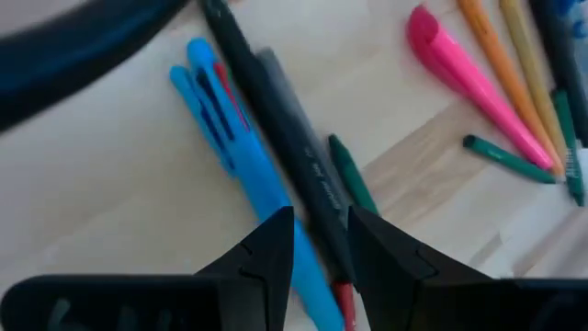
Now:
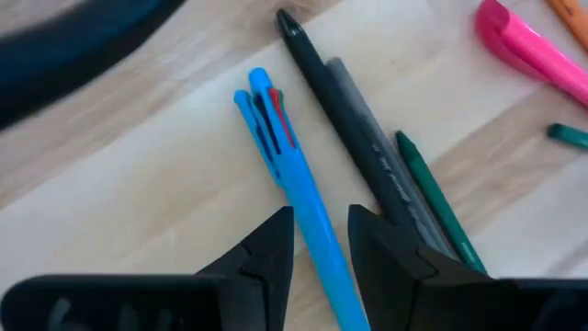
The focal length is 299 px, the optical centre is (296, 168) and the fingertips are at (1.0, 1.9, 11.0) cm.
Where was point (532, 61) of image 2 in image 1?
[455, 74]
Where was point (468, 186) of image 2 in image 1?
[394, 194]
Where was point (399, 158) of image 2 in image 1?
[331, 163]
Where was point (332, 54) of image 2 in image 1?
[262, 44]
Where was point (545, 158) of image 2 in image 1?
[461, 167]
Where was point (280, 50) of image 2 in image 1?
[203, 31]
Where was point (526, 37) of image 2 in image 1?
[451, 50]
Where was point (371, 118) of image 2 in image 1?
[304, 119]
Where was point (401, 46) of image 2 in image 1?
[336, 45]
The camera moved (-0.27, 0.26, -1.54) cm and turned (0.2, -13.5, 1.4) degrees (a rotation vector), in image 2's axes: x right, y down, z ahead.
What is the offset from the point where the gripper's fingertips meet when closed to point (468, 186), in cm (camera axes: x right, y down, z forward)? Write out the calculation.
In image 1: (394, 194)
Lens distortion: small
Without the rotation = (394, 194) rotated by (-0.2, 13.5, -1.4) degrees = (481, 195)
Parallax in x = 481 - 468 = 13 px
Pixels from centre = 481 - 296 = 185 px
Depth = (focal length * move right - pixels from centre * move ahead) / parallax = (299 * (-0.27) - 185 * (-1.54)) / 13 = (-80.73 - (-284.9)) / 13 = 204.17 / 13 = 15.7 cm
Right of the camera = (x - centre x) * depth / focal length = (468 - 296) * 15.7 / 299 = 9.0 cm
Down from the camera = (y - centre y) * depth / focal length = (186 - 168) * 15.7 / 299 = 0.9 cm
Offset = (right, down, depth) - fingertips = (9.0, 0.9, 15.7) - (1.0, 1.9, 11.0) = (8.0, -1.0, 4.7) cm
Would closing now pinch that exact spot? no
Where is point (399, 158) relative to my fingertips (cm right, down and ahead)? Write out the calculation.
In image 1: (331, 163)
Lens distortion: small
Without the rotation = (331, 163) rotated by (-0.2, 13.5, -1.4) degrees = (406, 162)
Parallax in x = 406 - 399 = 7 px, too small to triangulate
Depth by eye: about 14.4 cm
Right of the camera = (x - centre x) * depth / focal length = (399 - 296) * 14.4 / 299 = 5.0 cm
Down from the camera = (y - centre y) * depth / focal length = (158 - 168) * 14.4 / 299 = -0.5 cm
Offset = (right, down, depth) - fingertips = (5.0, -0.5, 14.4) - (1.0, 1.9, 11.0) = (4.0, -2.4, 3.4) cm
Would closing now pinch that exact spot? no
